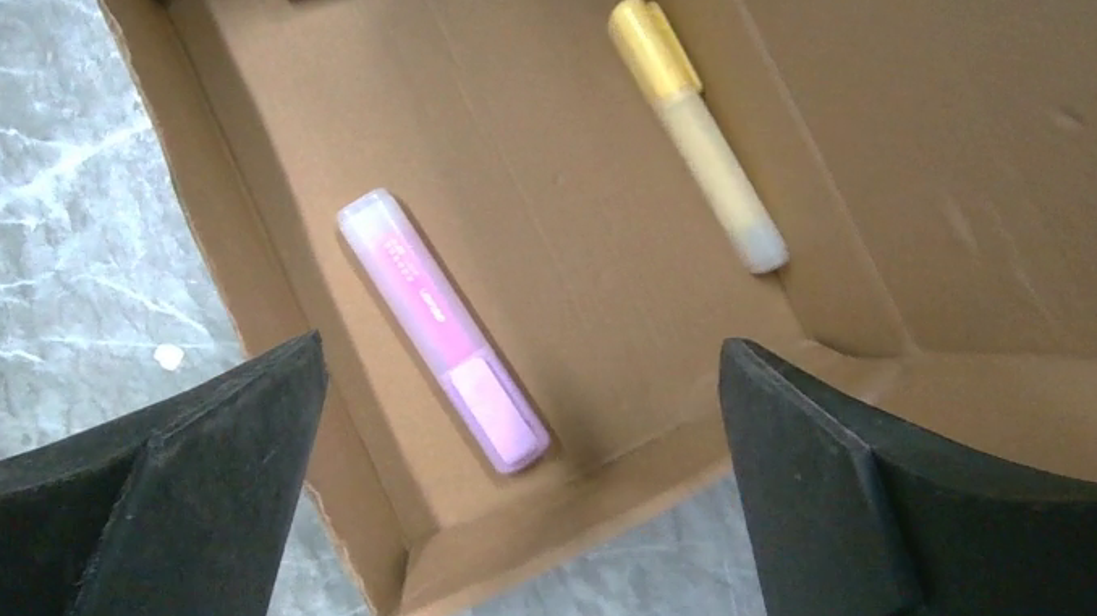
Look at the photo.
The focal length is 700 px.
1. Seen from the camera, does reaching the pink highlighter @ (415, 288) from its left put the hand between the yellow highlighter @ (639, 28) and the pink highlighter @ (415, 288)?
no
2. Were this image turned on its side counterclockwise, would the yellow highlighter @ (639, 28) be shown below or above the pink highlighter @ (415, 288)?
above
3. If this image were split down the middle into two tiles, which tile would lack the part of the box @ (953, 41), left or right?
left
4. If the image were rotated a full 360 degrees, which side would the box @ (953, 41) be on, right or left?
right
